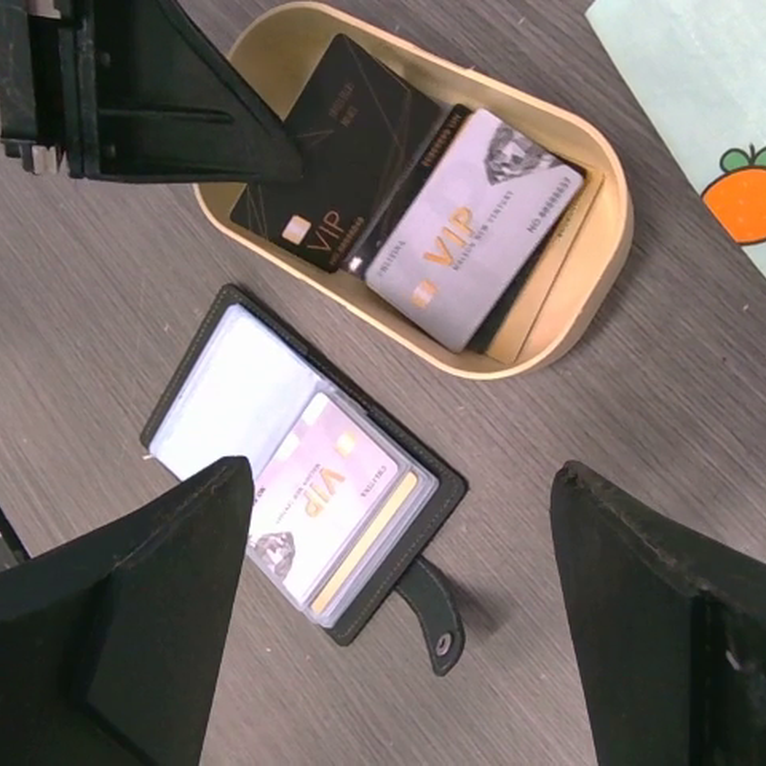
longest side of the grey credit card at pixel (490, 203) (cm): 9
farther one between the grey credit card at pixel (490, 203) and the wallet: wallet
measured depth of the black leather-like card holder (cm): 31
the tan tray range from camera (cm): 30
